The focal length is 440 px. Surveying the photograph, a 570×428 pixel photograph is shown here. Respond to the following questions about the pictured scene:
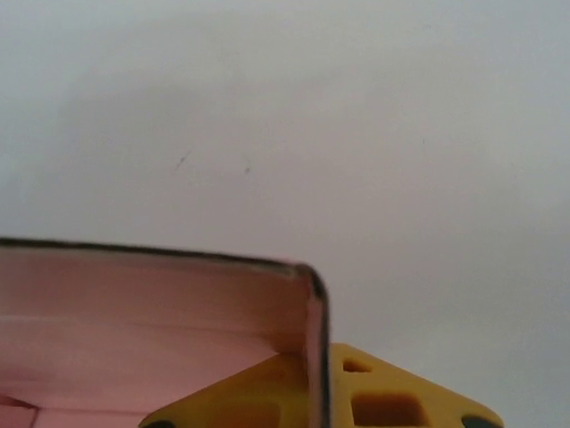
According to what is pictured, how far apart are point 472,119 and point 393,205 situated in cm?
7.1

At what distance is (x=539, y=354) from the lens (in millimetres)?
184

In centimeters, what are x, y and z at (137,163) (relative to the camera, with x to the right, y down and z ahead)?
(-8.3, -2.9, 25.1)

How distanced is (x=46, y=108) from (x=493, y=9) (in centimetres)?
29.0

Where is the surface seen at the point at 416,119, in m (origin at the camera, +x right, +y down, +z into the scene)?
(0.075, -0.053, 0.240)

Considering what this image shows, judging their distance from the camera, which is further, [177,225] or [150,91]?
[150,91]

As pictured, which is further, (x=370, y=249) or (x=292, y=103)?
(x=292, y=103)

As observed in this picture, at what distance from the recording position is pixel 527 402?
0.177 meters

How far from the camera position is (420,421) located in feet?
0.214

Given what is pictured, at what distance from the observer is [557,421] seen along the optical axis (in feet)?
0.566

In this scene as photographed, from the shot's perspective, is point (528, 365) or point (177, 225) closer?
point (528, 365)

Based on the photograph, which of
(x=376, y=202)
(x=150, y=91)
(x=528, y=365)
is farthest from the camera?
(x=150, y=91)

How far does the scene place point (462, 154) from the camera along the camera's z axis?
228mm

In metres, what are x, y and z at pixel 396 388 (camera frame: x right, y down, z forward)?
(0.019, 0.029, 0.072)

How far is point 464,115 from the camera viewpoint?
23.8 cm

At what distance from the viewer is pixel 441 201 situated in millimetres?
219

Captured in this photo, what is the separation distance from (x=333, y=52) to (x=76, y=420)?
235 millimetres

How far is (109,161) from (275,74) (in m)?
0.110

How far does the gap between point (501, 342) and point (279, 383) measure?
0.151 meters

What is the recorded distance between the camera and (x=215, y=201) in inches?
9.25

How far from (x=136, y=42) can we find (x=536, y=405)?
11.96 inches

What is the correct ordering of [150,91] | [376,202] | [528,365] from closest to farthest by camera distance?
1. [528,365]
2. [376,202]
3. [150,91]

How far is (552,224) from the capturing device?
206 millimetres
